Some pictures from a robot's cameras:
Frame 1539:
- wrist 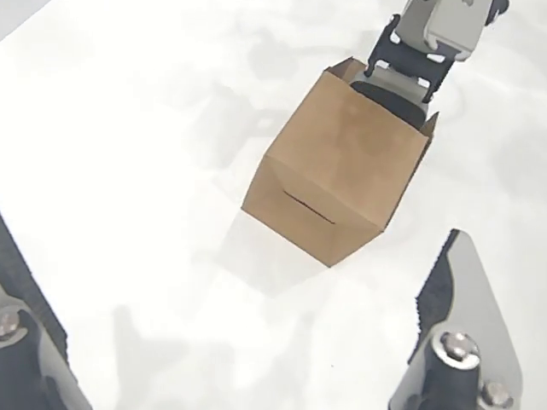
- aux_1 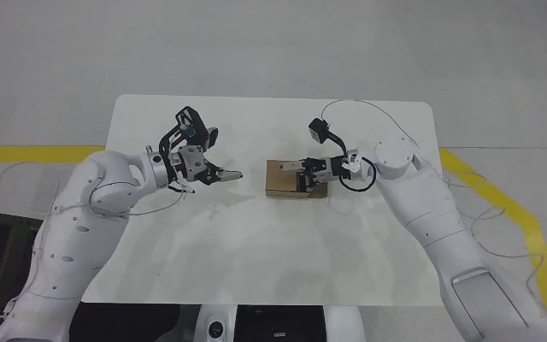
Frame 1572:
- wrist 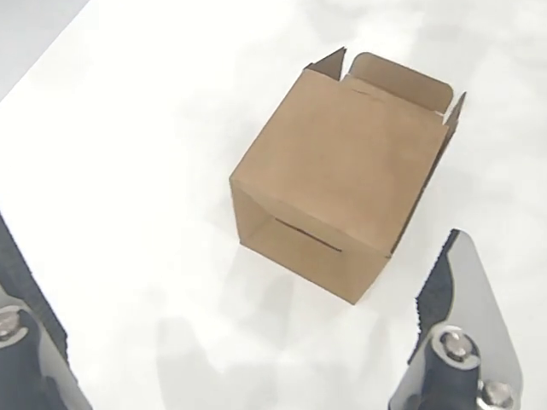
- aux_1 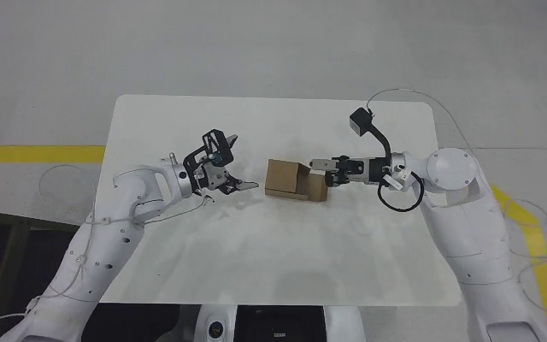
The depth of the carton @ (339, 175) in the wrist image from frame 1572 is 189 mm.
